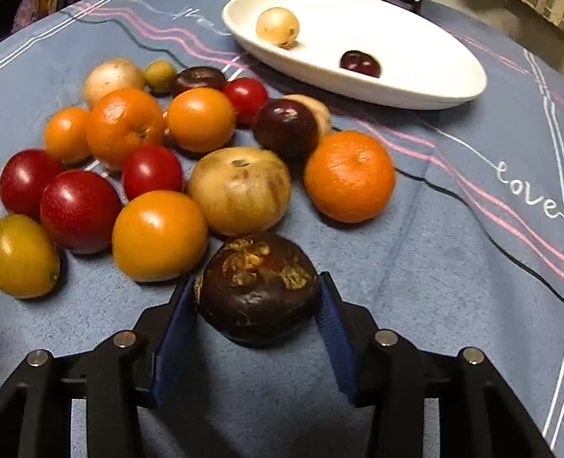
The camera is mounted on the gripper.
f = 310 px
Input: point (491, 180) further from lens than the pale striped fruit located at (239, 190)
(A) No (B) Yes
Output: B
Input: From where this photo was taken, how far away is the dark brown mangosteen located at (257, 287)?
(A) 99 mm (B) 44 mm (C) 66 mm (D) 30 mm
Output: A
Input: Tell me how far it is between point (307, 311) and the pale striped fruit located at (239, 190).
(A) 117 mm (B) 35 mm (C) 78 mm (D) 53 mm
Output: D
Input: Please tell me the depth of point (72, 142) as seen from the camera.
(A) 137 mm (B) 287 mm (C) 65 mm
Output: A
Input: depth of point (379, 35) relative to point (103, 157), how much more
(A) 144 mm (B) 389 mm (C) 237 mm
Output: A
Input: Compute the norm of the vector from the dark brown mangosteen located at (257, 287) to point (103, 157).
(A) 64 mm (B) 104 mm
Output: B
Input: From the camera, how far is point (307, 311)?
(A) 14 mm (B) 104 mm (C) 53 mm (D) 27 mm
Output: B
